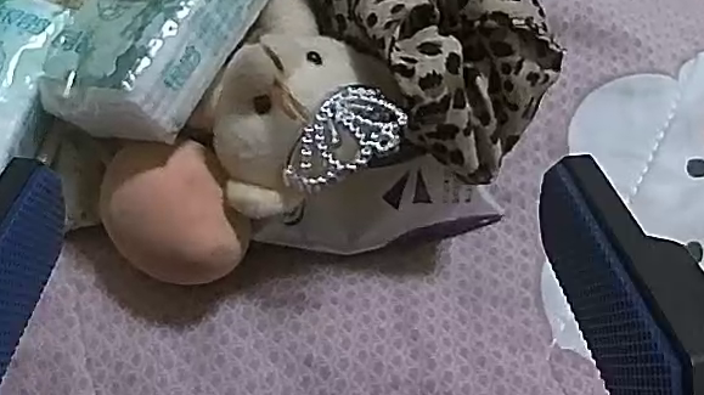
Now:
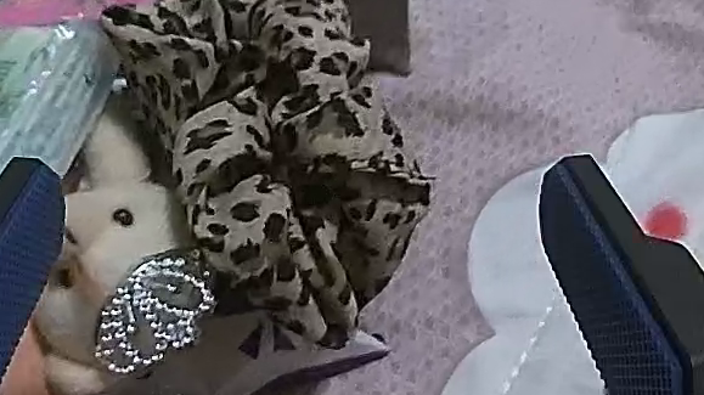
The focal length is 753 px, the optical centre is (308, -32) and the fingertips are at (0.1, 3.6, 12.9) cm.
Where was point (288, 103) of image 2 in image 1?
out of view
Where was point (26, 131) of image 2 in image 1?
out of view
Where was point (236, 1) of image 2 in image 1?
out of view
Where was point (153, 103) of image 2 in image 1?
out of view
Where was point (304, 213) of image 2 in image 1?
[466, 64]
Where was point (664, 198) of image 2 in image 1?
out of view
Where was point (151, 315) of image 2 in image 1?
[354, 128]
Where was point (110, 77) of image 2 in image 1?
out of view
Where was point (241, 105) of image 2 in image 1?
out of view
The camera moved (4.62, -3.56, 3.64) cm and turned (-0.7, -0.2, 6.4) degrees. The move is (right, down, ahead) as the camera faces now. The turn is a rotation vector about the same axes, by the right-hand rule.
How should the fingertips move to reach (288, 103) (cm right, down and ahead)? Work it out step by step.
Same point in image 1: out of view, so can't triangulate
Depth ~ 17.1 cm
Right of the camera = (x - centre x) * depth / focal length = (288 - 308) * 17.1 / 753 = -0.5 cm
Down from the camera = (y - centre y) * depth / focal length = (103 - (-32)) * 17.1 / 753 = 3.1 cm
From the fingertips = (right, down, depth) - fingertips = (-0.5, 3.1, 17.1) - (0.1, 3.6, 12.9) = (-0.6, -0.5, 4.2) cm
If I closed now, would that point be between the fingertips? no
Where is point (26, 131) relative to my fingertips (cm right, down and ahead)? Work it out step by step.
Same point in image 1: out of view, so can't triangulate
Depth ~ 16.6 cm
Right of the camera ~ -6.7 cm
Down from the camera ~ 3.9 cm
From the fingertips = (right, down, depth) - fingertips = (-6.7, 3.9, 16.6) - (0.1, 3.6, 12.9) = (-6.8, 0.3, 3.7) cm
If I closed now, would that point be between the fingertips? no
